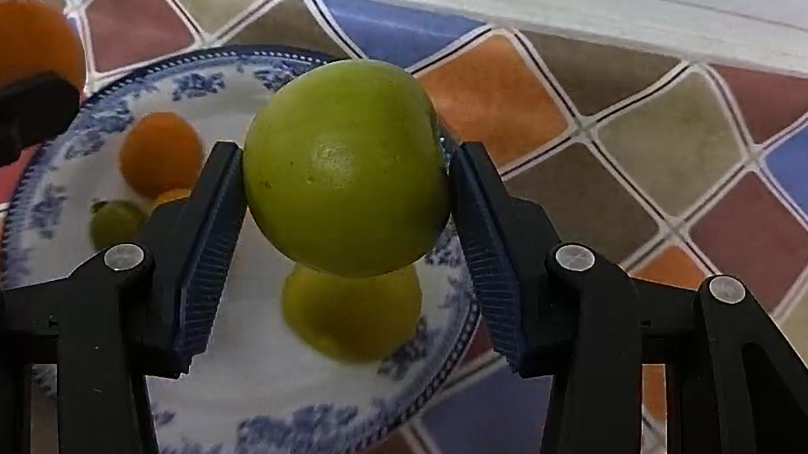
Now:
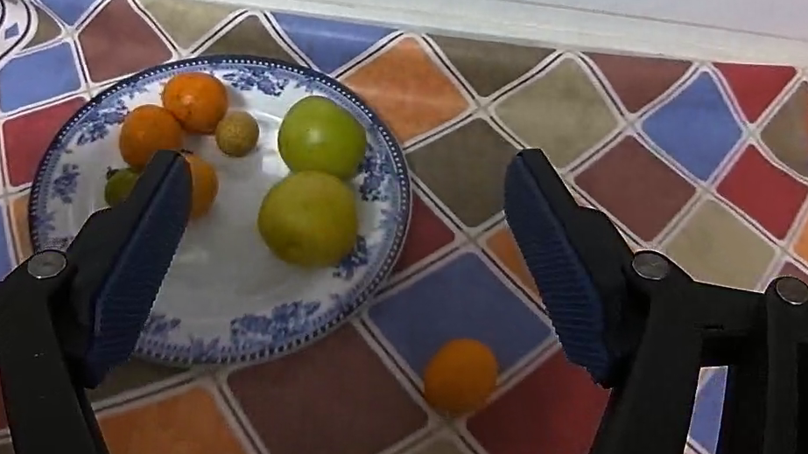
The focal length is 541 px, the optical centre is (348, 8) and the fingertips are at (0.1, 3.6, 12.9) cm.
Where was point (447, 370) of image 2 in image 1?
out of view
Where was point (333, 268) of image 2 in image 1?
[380, 362]
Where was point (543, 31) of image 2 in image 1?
[664, 35]
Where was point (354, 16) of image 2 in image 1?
[426, 1]
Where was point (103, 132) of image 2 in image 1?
[98, 143]
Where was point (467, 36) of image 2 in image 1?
[571, 35]
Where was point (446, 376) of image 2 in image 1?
out of view
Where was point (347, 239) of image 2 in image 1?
[402, 318]
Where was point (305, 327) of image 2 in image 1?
[336, 442]
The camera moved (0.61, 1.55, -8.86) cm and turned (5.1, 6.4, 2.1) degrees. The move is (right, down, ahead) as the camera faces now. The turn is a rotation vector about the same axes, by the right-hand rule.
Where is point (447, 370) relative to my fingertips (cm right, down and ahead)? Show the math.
Match in image 1: out of view, so can't triangulate
Estimated depth ≈ 18.8 cm
Right of the camera ≈ 4.2 cm
Down from the camera ≈ 15.3 cm
From the fingertips = (right, down, depth) - fingertips = (4.2, 15.3, 18.8) - (0.1, 3.6, 12.9) = (4.1, 11.7, 5.9) cm
If I closed now, would that point be between the fingertips? no
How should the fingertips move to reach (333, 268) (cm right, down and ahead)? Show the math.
Match in image 1: (380, 362)
Lens distortion: too large to triangulate
Estimated depth ≈ 24.6 cm
Right of the camera ≈ -0.7 cm
Down from the camera ≈ 12.9 cm
From the fingertips = (right, down, depth) - fingertips = (-0.7, 12.9, 24.6) - (0.1, 3.6, 12.9) = (-0.8, 9.3, 11.7) cm
If I closed now, would that point be between the fingertips? no
